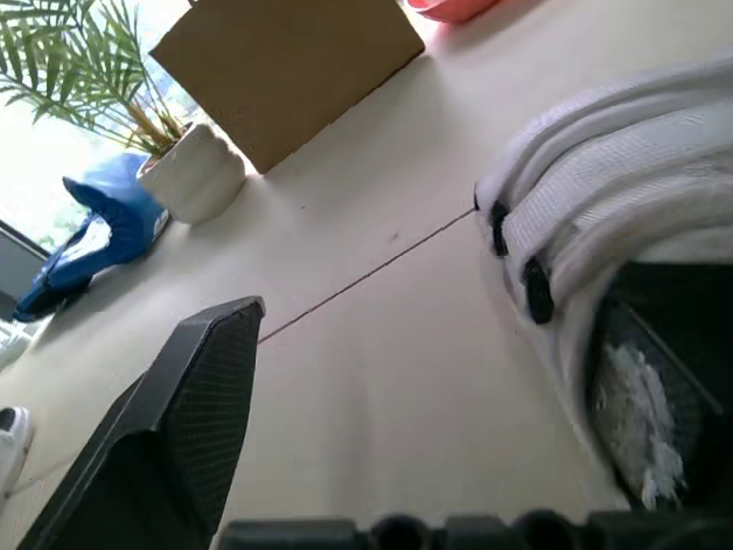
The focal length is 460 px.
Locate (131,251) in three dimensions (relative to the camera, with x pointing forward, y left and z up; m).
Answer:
(0.512, 0.268, 0.026)

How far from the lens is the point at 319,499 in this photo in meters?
0.15

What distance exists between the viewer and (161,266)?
0.44 m

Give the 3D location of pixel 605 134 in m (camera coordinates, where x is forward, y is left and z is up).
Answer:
(0.096, -0.051, 0.030)

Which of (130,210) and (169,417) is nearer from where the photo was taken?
(169,417)

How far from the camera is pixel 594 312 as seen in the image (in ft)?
0.26

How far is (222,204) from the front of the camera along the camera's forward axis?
0.45m

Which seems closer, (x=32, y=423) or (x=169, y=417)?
(x=169, y=417)

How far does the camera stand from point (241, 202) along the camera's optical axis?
1.386 ft

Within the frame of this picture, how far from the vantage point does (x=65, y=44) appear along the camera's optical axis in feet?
1.20

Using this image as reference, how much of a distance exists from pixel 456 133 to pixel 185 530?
0.23 m

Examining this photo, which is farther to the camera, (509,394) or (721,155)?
(509,394)

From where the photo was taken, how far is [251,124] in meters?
0.41

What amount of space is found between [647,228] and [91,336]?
0.48 metres

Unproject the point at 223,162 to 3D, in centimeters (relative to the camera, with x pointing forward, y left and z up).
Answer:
(44.5, 14.1, 11.0)

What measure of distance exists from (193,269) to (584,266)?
1.169 ft

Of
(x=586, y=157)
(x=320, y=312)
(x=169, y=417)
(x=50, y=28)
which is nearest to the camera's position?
(x=169, y=417)

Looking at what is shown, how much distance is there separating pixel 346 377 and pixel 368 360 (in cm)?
1.2

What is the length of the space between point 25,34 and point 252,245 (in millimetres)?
248

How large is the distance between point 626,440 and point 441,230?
140 mm

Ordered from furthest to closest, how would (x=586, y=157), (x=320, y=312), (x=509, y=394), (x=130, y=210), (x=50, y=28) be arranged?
1. (x=130, y=210)
2. (x=50, y=28)
3. (x=320, y=312)
4. (x=509, y=394)
5. (x=586, y=157)

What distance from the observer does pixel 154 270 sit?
17.73 inches

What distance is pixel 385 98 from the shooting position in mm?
363
